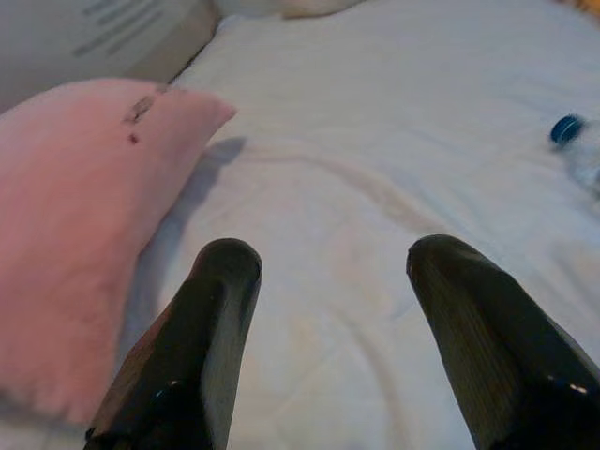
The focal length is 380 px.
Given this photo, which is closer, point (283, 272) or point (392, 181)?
point (283, 272)

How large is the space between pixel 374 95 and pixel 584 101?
27.0 centimetres

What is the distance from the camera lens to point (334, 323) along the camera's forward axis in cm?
30.3

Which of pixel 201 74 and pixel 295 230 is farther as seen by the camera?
pixel 201 74

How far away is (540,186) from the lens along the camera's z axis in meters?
0.372

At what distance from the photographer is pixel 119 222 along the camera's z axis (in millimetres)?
314

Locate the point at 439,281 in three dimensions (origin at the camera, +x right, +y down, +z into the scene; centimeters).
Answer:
(3.1, 1.2, 8.8)

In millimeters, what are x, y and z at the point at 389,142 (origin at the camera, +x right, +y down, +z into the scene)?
(109, -108, 485)

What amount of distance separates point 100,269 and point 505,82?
1.855ft

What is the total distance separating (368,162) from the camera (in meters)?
0.457

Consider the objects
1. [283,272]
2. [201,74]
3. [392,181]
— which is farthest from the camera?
[201,74]

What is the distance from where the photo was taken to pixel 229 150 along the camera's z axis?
1.787 feet

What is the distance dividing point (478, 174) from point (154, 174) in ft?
1.077

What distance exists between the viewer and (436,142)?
46.3 centimetres

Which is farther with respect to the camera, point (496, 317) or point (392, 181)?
point (392, 181)

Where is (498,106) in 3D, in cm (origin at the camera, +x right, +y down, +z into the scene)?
(25.4, -15.9, 50.0)

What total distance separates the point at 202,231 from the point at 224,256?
336 mm

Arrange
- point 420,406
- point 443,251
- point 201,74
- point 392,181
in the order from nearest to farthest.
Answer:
point 443,251
point 420,406
point 392,181
point 201,74

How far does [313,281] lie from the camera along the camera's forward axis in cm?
33.7

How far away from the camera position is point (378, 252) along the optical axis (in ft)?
1.142

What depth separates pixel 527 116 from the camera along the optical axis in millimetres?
469

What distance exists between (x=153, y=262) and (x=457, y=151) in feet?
1.167
